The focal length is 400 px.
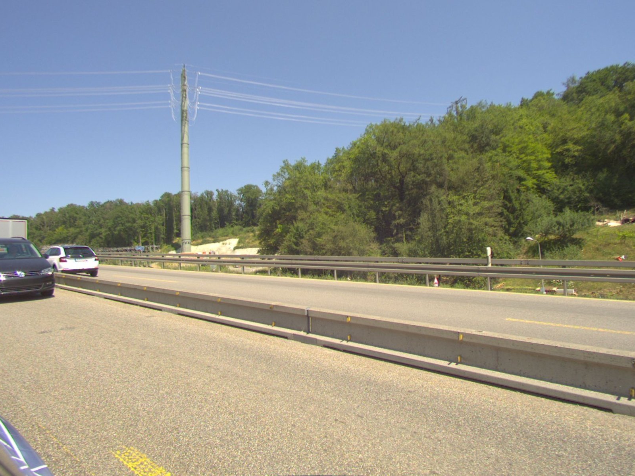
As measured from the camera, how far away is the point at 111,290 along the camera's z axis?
420 inches

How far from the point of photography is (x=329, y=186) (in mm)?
74161

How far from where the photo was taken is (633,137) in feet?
174

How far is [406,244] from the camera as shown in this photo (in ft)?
200

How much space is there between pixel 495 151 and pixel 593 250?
21510mm

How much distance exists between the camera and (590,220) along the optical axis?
156ft

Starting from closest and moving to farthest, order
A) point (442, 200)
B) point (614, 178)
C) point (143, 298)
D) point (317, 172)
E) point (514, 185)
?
1. point (143, 298)
2. point (442, 200)
3. point (514, 185)
4. point (614, 178)
5. point (317, 172)

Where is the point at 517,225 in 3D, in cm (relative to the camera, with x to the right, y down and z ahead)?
(2576, -163, 5065)

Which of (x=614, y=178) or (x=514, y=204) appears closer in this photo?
(x=514, y=204)

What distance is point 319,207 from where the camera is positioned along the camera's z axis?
7681 cm

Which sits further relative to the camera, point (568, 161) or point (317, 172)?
point (317, 172)

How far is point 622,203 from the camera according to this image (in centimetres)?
5533

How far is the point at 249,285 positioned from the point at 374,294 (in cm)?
508

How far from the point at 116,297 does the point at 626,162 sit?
69581 millimetres

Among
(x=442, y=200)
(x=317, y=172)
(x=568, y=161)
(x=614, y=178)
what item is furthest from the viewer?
(x=317, y=172)

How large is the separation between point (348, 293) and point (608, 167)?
67.5 meters

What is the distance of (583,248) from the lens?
4711 cm

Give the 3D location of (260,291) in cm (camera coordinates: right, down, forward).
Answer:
(-174, 159, 1213)

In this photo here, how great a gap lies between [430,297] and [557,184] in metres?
60.2

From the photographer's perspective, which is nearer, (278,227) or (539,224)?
(539,224)

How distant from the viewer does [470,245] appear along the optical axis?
46948mm

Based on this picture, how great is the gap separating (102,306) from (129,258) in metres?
19.2

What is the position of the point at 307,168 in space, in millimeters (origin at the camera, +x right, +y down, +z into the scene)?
(-1937, -13220, 77376)
